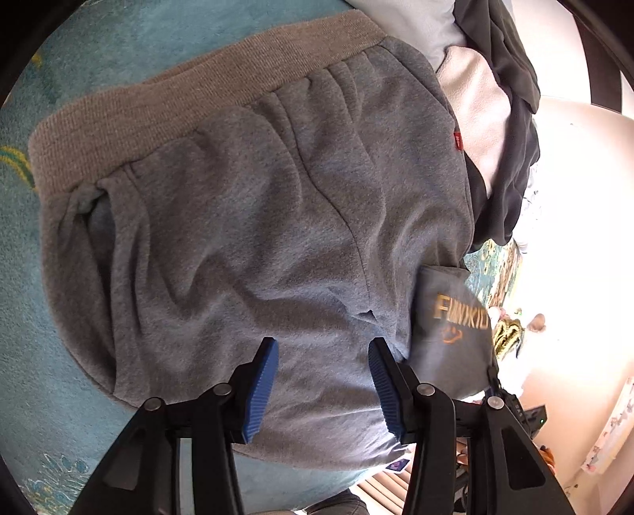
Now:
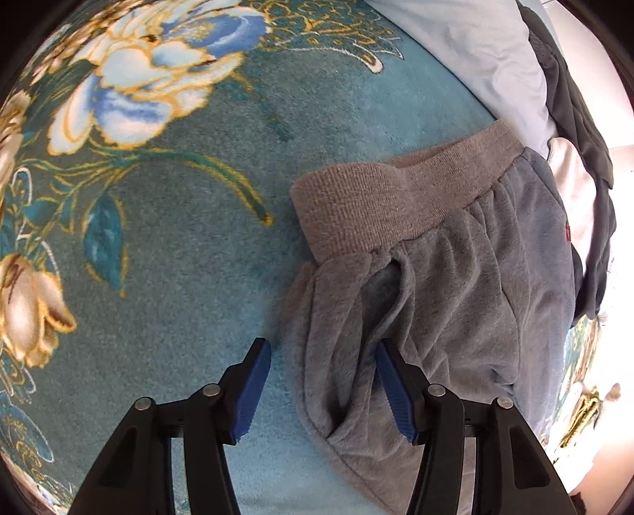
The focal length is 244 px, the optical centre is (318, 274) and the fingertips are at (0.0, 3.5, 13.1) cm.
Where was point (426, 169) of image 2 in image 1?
[197, 72]
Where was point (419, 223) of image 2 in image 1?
[154, 137]
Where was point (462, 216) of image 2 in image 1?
[225, 114]
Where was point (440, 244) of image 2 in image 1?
[185, 155]
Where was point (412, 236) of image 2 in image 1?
[139, 156]
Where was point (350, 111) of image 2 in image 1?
[123, 41]
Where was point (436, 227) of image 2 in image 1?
[183, 136]
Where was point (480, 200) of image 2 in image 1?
[280, 91]
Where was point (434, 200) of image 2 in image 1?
[193, 104]
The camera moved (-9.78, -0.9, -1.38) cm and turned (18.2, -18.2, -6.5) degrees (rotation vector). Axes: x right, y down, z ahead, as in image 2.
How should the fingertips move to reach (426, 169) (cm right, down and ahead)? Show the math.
Same point in image 1: (197, 72)
Lens distortion: too large to triangulate
Depth: about 14.7 cm
Right of the camera: about 7.6 cm
Down from the camera: about -7.4 cm
From the fingertips = (right, down, depth) - fingertips = (7.6, -7.4, 14.7) - (0.0, 3.5, 13.1) = (7.6, -10.9, 1.6) cm
Between the fingers? no
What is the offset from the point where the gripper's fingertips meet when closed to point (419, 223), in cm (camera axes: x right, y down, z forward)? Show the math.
Same point in image 1: (154, 137)
Lens distortion: too large to triangulate
Depth: about 13.9 cm
Right of the camera: about 6.3 cm
Down from the camera: about -3.2 cm
From the fingertips = (right, down, depth) - fingertips = (6.3, -3.2, 13.9) - (0.0, 3.5, 13.1) = (6.3, -6.7, 0.8) cm
Between the fingers? no
